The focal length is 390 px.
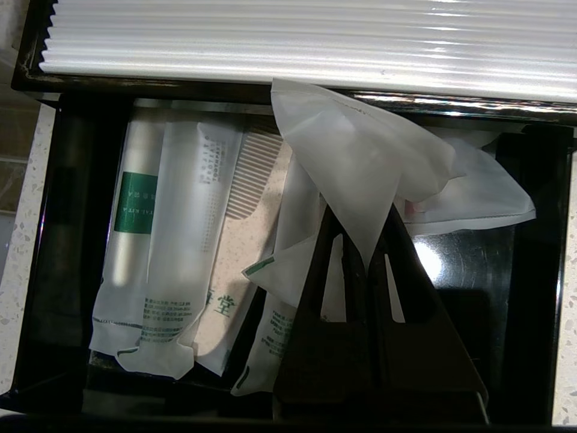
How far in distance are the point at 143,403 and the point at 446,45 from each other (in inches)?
7.77

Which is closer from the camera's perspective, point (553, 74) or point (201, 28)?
point (553, 74)

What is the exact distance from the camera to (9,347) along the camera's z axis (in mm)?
224

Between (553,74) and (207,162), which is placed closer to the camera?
(553,74)

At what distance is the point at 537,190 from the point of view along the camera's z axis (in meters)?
0.142

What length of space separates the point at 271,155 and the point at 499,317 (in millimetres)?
123

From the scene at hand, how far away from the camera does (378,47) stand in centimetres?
13.2

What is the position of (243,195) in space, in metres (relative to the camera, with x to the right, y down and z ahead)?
(-0.020, -0.010, 0.185)

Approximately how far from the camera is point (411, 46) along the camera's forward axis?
13.0 cm

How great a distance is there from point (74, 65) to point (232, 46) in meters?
0.062

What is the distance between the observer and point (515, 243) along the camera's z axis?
0.517ft

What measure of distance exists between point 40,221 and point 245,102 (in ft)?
0.333

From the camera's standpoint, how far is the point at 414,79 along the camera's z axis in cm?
12.7

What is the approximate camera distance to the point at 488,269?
0.162m

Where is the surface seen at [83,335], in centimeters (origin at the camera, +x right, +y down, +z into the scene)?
(-9.7, 5.7, 19.4)

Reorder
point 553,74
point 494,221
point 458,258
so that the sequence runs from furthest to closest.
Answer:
point 458,258
point 494,221
point 553,74

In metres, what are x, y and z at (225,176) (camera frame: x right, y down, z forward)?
(-0.028, -0.018, 0.181)

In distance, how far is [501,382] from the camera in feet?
0.513

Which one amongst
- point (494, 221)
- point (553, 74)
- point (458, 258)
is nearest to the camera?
point (553, 74)

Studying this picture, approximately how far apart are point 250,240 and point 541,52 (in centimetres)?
13.4

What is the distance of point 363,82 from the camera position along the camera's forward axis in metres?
0.130

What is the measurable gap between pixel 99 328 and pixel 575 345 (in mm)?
216

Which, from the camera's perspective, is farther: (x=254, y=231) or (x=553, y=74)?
(x=254, y=231)
